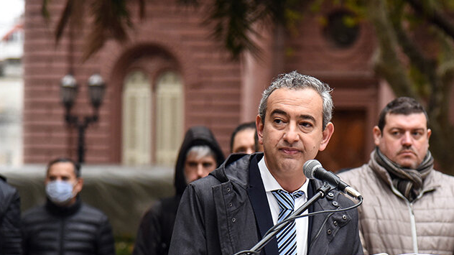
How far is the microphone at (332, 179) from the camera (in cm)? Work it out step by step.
Opposite edges: (307, 160), (358, 200)
Real size across the view ≈ 22.7 cm
Size in the image = √((358 - 307)² + (200 - 160)²) = 65 px
Focal length ≈ 1820 px
Depth = focal length · real size / size in the image = 1820 · 22.7 / 65 = 635.6 cm
